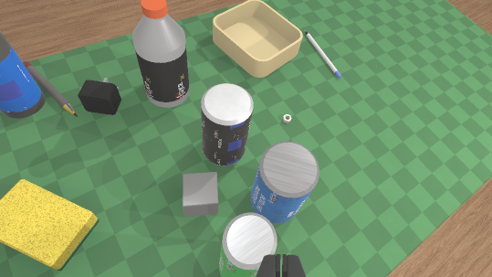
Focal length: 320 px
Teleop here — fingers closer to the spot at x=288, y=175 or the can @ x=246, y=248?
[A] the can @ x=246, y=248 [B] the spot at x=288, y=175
A

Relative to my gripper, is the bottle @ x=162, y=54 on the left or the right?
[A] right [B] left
B

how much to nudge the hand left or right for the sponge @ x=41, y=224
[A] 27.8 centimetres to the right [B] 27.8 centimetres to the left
B

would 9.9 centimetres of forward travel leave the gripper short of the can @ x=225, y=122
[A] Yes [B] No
A

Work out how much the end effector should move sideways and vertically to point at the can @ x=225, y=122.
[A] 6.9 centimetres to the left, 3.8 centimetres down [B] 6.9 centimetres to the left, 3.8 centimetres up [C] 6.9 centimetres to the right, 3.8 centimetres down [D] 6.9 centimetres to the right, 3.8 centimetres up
B

